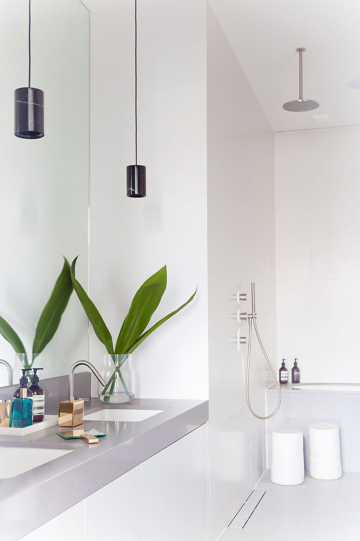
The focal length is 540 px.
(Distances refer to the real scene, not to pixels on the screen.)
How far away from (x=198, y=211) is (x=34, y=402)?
1.04 m

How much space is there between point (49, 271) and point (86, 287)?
0.34 metres

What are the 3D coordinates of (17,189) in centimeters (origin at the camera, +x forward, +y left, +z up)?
(193, 58, 29)

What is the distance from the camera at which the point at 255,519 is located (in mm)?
2646

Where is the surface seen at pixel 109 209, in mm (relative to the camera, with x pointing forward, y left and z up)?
(2449, 319, 275)

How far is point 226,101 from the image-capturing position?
8.77ft

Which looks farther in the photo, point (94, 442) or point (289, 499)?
point (289, 499)

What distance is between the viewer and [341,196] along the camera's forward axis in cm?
405

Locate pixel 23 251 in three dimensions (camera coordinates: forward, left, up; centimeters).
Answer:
(196, 56, 7)

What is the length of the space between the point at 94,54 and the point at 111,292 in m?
1.12

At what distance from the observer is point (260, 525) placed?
2.56 metres

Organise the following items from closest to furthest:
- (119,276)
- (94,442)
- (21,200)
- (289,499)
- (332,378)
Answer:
(94,442) < (21,200) < (119,276) < (289,499) < (332,378)

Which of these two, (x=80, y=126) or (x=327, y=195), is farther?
(x=327, y=195)

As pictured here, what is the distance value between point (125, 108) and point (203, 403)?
1.34 m

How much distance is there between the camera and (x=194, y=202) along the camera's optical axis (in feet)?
7.52

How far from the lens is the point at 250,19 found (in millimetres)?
2578

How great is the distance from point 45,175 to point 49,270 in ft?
1.22

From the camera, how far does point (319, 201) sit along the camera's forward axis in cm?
410

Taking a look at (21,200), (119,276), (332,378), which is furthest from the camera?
(332,378)

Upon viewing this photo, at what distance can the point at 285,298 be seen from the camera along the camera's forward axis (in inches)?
162

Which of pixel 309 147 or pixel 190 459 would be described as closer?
pixel 190 459

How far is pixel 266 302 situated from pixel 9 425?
2.37m

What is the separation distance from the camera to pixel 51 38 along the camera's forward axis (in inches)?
88.1
